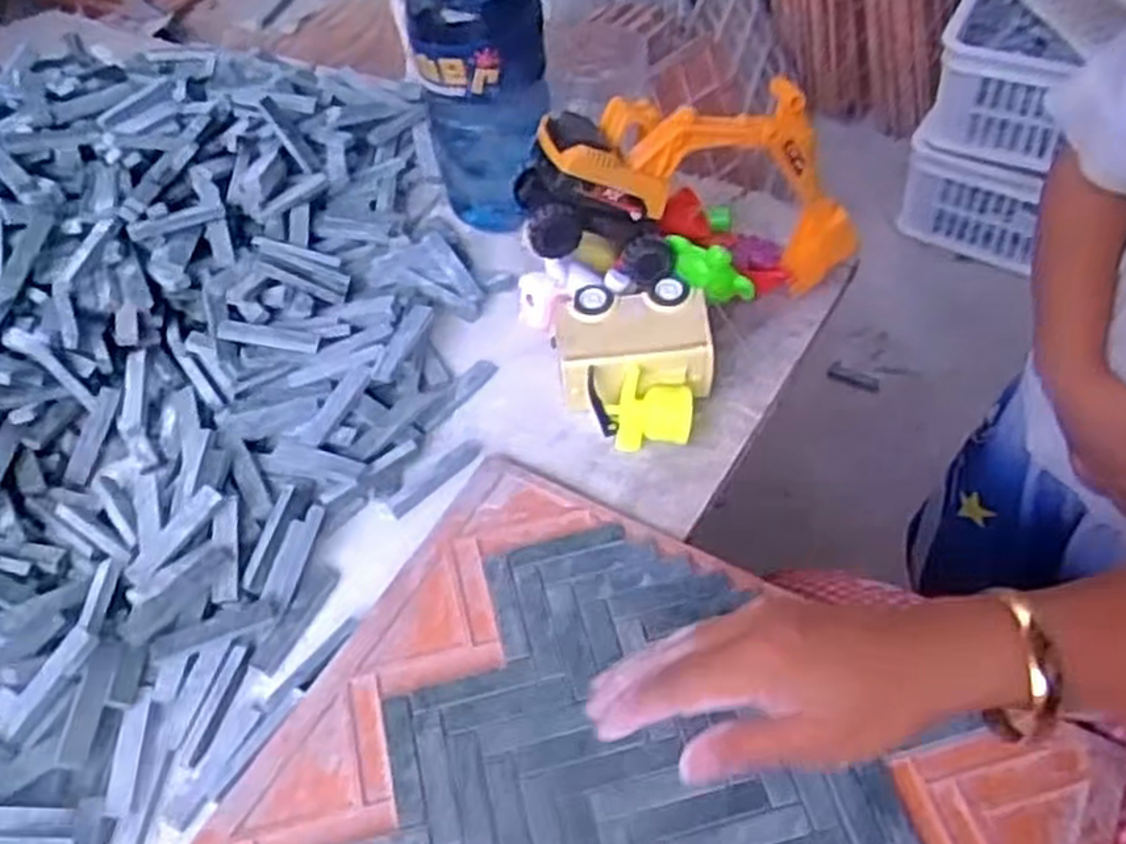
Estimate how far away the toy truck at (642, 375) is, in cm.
60.3
